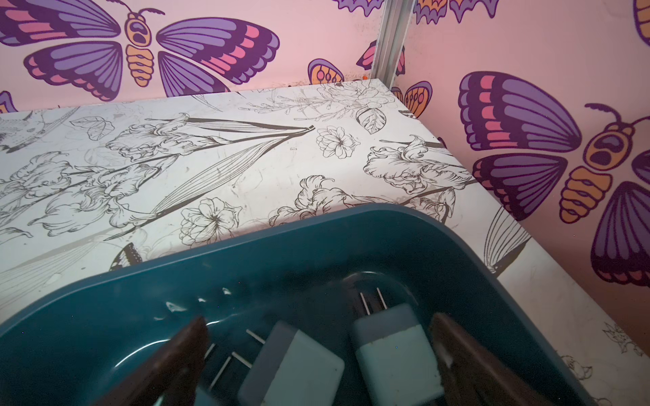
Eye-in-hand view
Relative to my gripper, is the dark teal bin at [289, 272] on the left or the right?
left

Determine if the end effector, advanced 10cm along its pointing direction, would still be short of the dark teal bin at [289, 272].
no

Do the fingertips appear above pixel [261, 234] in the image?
no

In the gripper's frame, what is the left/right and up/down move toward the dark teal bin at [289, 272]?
left 2.3cm, then down 2.8cm

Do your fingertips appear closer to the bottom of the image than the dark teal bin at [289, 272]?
yes

